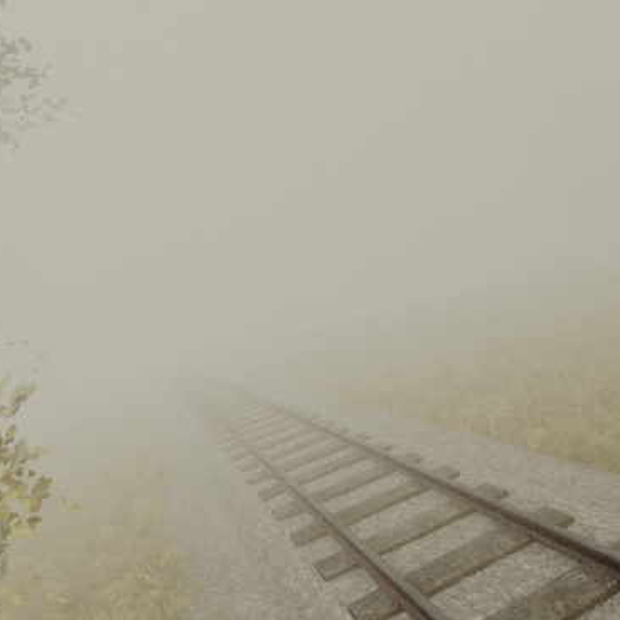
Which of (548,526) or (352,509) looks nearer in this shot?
(548,526)

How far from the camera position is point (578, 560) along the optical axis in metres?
5.21

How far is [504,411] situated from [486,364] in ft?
17.5

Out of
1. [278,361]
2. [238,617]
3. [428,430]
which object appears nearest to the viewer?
[238,617]

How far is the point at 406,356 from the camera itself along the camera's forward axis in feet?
70.2

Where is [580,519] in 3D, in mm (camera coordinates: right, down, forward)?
(2860, 2170, 6015)

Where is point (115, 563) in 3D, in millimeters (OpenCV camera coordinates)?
(-3127, 4005, 9284)

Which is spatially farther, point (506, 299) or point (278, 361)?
point (278, 361)

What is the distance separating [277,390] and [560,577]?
17.3 meters

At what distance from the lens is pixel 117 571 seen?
9352 mm

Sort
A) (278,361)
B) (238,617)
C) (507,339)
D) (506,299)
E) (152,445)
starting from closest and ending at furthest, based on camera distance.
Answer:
(238,617) → (152,445) → (507,339) → (506,299) → (278,361)

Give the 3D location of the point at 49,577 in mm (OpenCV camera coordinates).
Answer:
(-4561, 4600, 10155)

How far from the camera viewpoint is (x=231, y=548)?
8.31 meters

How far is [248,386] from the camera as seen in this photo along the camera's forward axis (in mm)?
24363

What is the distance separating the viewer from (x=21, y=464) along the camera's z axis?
493 cm

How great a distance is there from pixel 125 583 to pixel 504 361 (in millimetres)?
11285

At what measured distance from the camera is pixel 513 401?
11.6 metres

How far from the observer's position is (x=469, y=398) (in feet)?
42.1

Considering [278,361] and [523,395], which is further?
[278,361]
